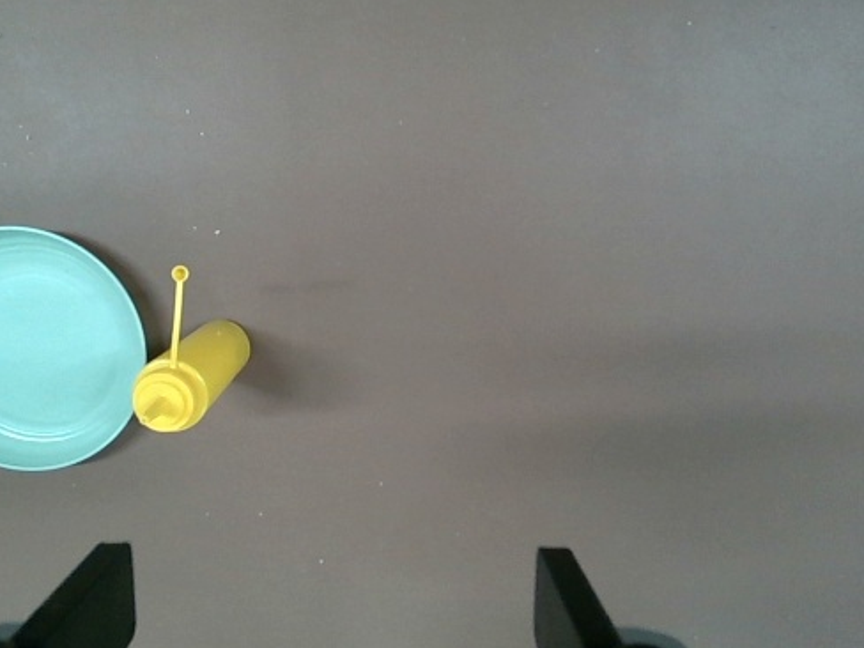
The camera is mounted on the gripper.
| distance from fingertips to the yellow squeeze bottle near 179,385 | 10.8 inches |
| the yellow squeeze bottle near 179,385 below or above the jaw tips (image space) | above |
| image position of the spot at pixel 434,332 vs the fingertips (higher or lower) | higher |
